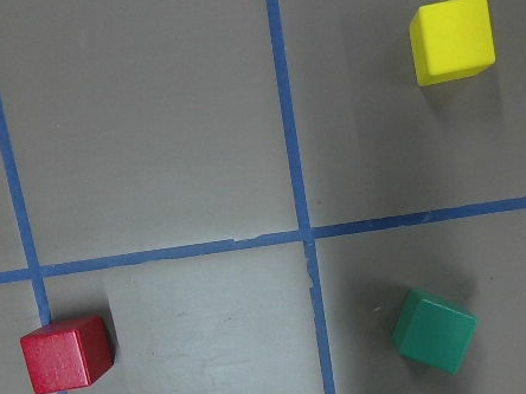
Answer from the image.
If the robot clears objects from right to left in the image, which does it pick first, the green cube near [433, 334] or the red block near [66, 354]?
the green cube
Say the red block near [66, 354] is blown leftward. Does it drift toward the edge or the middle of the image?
the edge
